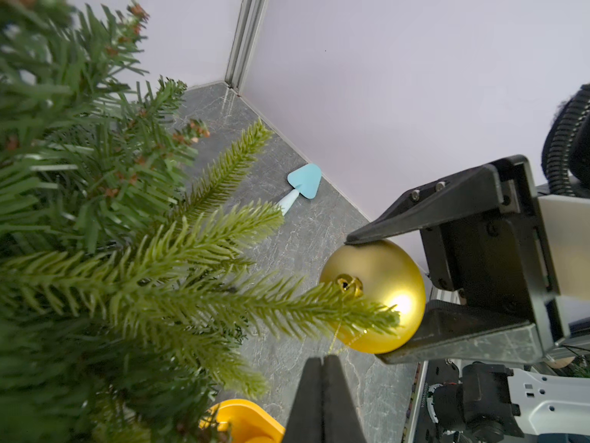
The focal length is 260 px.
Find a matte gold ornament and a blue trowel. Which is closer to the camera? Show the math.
Matte gold ornament: at (372, 268), depth ≈ 10.8 cm
Blue trowel: at (304, 177), depth ≈ 57.8 cm
Compare the depths: 10.8 < 57.8
Answer: matte gold ornament
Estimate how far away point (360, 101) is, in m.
0.551
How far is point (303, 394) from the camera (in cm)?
7.4
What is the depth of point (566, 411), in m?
0.310
